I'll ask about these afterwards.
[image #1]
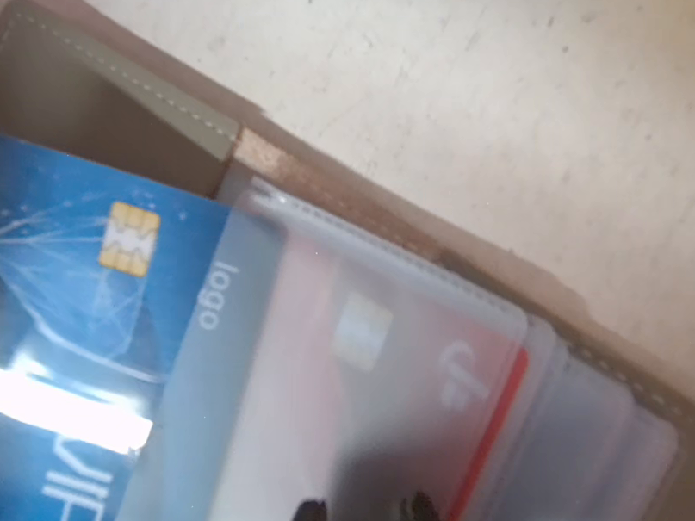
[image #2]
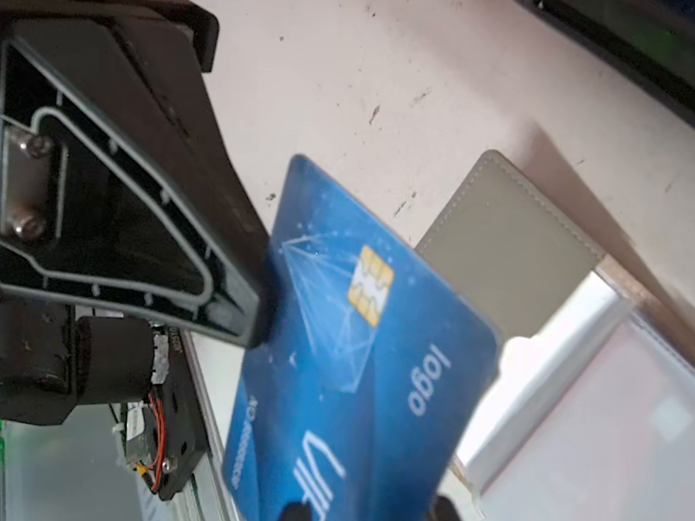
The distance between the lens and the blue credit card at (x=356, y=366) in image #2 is 108 mm.
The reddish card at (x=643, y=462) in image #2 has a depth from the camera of 186 mm.
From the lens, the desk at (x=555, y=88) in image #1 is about 96 mm away.
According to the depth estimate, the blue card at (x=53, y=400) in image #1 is 111 mm from the camera.
